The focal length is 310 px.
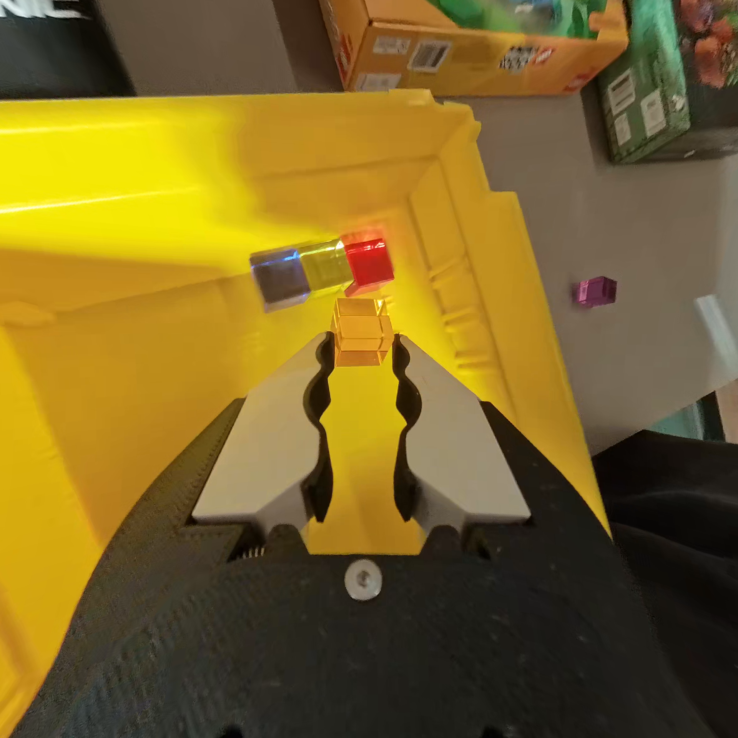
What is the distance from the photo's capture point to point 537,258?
332 mm

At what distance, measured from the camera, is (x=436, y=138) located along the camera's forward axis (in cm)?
11.7

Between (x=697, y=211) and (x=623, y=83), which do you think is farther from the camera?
(x=697, y=211)

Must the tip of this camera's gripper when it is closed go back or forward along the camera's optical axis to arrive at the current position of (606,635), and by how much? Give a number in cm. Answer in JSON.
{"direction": "back", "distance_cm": 10.5}

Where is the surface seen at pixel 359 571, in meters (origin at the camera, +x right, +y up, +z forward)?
(-0.002, -0.034, 0.052)

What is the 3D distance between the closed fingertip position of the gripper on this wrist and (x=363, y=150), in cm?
7.6

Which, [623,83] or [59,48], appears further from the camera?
[623,83]

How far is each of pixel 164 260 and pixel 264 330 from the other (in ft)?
0.188

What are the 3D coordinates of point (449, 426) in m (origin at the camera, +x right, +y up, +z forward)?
(0.022, -0.016, 0.085)

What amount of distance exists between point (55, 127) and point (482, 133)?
35.5 cm

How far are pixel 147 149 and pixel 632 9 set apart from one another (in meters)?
0.519

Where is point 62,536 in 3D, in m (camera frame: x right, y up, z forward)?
(-0.132, -0.072, 0.133)

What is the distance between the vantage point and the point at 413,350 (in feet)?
0.395

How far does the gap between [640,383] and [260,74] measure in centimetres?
50.7

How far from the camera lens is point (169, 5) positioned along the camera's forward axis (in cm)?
22.0

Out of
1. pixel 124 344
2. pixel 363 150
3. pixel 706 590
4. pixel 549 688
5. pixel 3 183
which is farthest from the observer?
pixel 706 590

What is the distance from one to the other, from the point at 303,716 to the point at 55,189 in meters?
0.127

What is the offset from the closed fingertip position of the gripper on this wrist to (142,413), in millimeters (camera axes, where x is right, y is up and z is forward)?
(-114, -37, 3)

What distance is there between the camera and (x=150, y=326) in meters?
0.158

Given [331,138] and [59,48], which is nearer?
[331,138]

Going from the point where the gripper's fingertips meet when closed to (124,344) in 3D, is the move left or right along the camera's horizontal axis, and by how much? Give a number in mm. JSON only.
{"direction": "left", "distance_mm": 122}

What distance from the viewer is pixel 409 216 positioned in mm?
155

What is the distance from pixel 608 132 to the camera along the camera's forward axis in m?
0.369

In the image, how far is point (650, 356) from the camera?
38.9 cm

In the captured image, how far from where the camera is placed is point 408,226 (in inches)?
6.24

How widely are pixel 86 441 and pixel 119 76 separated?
208 mm

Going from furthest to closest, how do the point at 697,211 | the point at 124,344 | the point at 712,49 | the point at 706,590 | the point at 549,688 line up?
1. the point at 697,211
2. the point at 712,49
3. the point at 706,590
4. the point at 124,344
5. the point at 549,688
